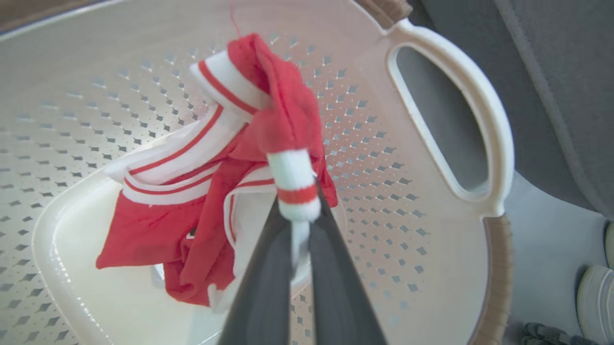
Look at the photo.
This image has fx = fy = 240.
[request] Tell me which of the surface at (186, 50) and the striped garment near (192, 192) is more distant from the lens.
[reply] the striped garment near (192, 192)
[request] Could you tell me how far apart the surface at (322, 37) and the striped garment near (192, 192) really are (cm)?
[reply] approximately 14.5 cm
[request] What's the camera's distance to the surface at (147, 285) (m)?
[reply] approximately 0.197 m
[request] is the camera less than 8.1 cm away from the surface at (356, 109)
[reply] no
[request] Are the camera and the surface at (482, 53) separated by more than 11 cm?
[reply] yes
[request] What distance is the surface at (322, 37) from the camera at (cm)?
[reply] approximately 14.3 cm
